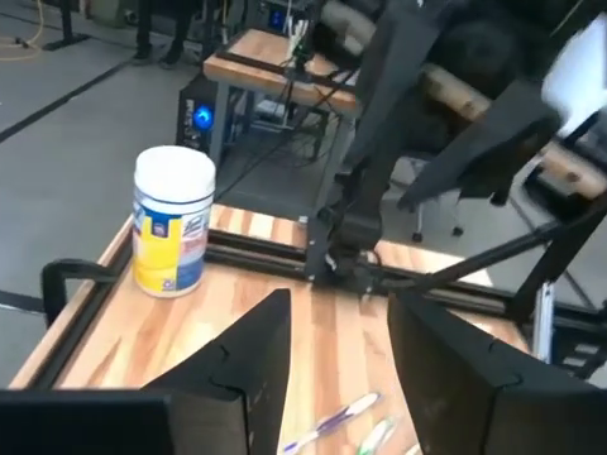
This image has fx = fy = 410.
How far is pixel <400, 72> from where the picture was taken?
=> about 186 mm
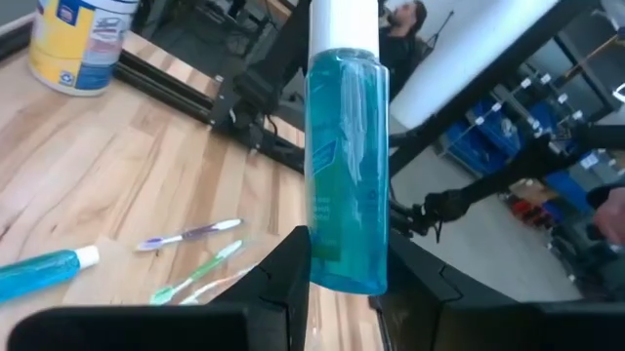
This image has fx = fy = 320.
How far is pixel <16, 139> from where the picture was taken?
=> about 406 mm
